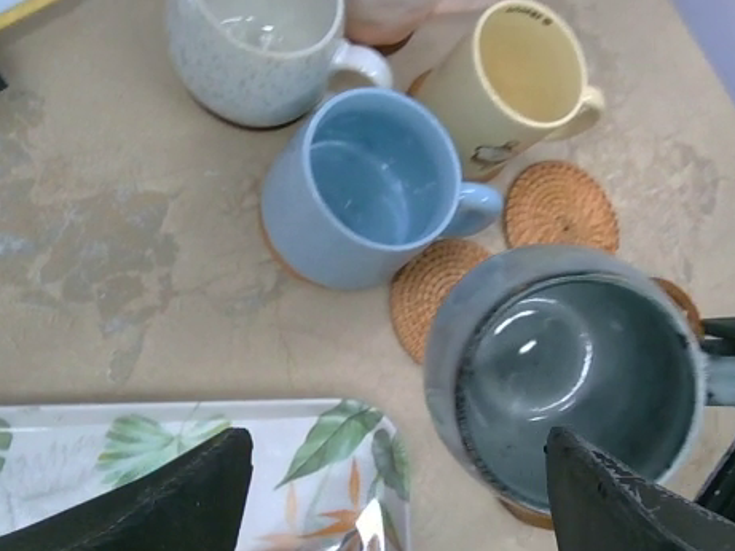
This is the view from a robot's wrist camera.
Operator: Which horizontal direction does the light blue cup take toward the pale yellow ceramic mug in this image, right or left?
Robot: right
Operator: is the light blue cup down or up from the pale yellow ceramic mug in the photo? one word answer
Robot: down
